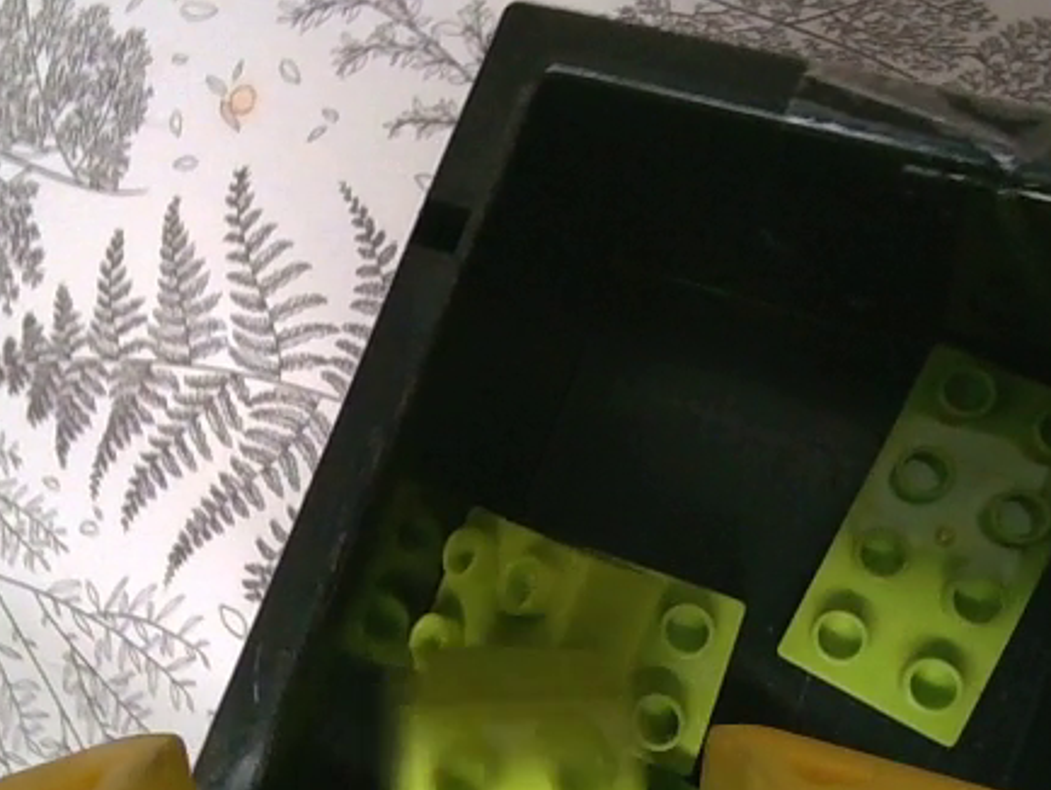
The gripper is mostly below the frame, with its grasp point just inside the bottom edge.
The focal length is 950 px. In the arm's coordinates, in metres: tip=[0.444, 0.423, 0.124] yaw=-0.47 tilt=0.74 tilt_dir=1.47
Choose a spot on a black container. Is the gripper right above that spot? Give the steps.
Black container: at (688, 262)
Spot straight below the gripper: (564, 725)
Offset right in the image: about 0.024 m
Offset up in the image: about 0.082 m
Image right, in the arm's axes = (cos(yaw), sin(yaw)) = (cos(-0.47), sin(-0.47)) = (0.892, -0.453)
Image up, in the arm's axes = (-sin(yaw), cos(yaw)) = (0.453, 0.892)
Move = offset right * image right + offset up * image up = 0.024 * (0.892, -0.453) + 0.082 * (0.453, 0.892) = (0.059, 0.062) m
Goal = tip + move = (0.444, 0.423) + (0.059, 0.062) = (0.503, 0.485) m
Distance to move = sqrt(0.059^2 + 0.062^2) = 0.086 m
Lined up (within 0.02 m)? 0.086 >= 0.02, so no
